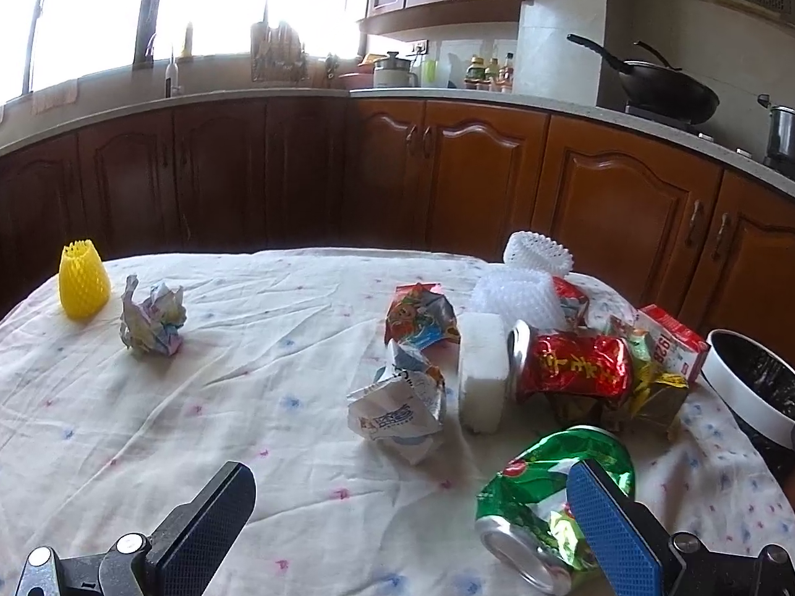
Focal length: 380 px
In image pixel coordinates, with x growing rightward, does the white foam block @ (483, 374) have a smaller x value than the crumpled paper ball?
no

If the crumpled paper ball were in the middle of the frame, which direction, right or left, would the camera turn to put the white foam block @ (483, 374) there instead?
right

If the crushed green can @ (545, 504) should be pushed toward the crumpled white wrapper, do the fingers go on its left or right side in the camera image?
right

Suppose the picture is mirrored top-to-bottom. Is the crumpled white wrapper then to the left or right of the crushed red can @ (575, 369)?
left

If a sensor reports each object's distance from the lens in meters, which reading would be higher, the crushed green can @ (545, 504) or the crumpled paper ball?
the crumpled paper ball

